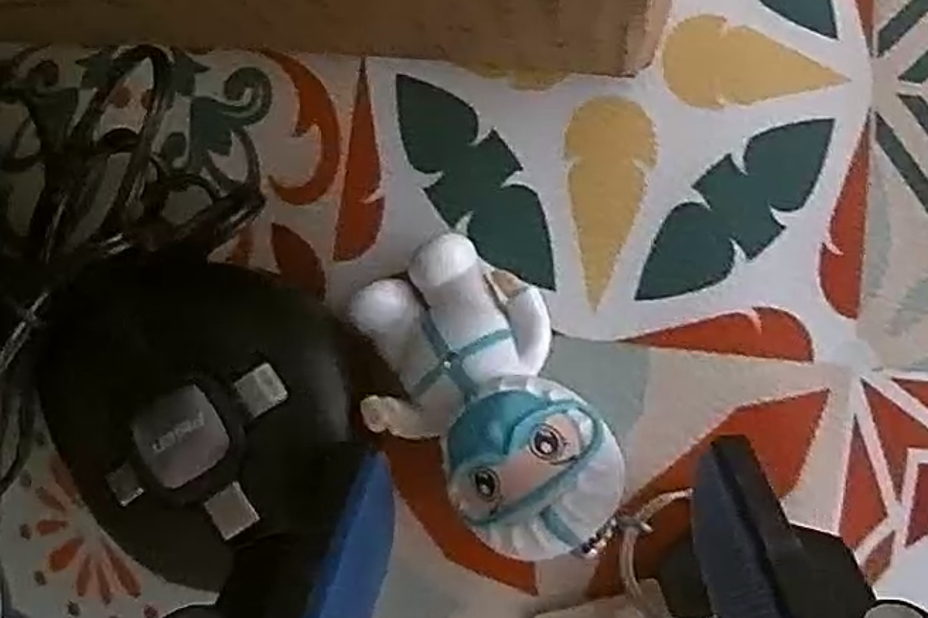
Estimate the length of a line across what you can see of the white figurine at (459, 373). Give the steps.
True size ≈ 4.9 cm
Edge pixels: (407, 273), (555, 556)
Size in pixels = √((555 - 407)² + (556 - 273)²) = 319 px
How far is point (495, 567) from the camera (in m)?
0.14
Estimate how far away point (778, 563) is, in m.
0.09
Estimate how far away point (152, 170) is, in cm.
15.2
